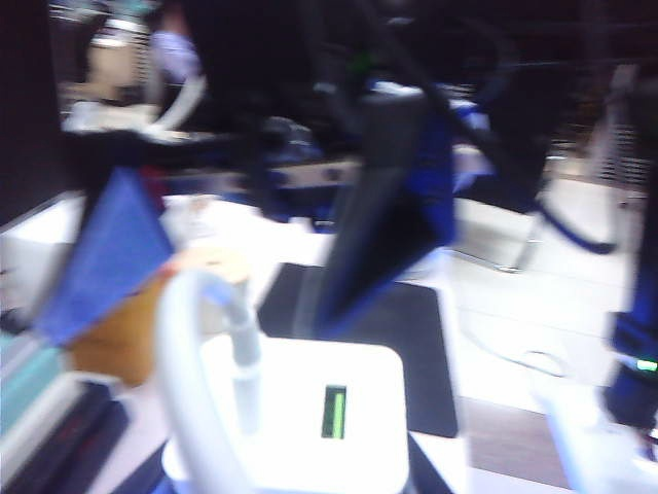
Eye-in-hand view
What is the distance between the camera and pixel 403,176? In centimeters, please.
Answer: 14.9 cm
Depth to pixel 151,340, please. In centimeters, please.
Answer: 49.6 cm
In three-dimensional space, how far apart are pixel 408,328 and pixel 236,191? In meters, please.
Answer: 0.499 m
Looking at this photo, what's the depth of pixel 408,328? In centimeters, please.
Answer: 65.0 cm
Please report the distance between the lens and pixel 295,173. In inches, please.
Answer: 7.1 in
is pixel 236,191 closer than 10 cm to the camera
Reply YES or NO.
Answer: NO
